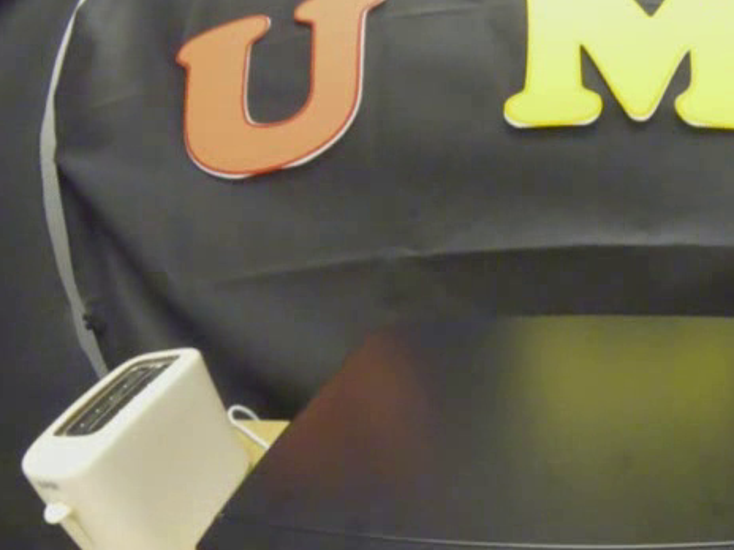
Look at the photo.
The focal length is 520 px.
Prompt: Depth estimate for the black toaster oven @ 605,449, please. Round it.
Response: 17 centimeters

Prompt: Of the two, the point at 488,37 and the point at 679,362, which is closest to the camera?
Response: the point at 679,362

Prompt: I want to know how far the point at 426,531 is from the camera. Round it.
Response: 15 centimeters

Prompt: How far back from the lens is the point at 434,367? Round it.
Response: 28 centimeters

Prompt: In this picture, how far from the camera is the point at 679,351? Round it.
Response: 24 centimeters

Prompt: Looking at this photo, is the point at 144,460 or the point at 548,293 farther from where the picture was taken?
Response: the point at 548,293

Prompt: How distant is the point at 144,460 from the point at 434,367? Round it.
Response: 29 centimeters

Prompt: What distance is there between the point at 679,351 and the black toaster oven @ 605,449? Round it.
Response: 11 centimeters

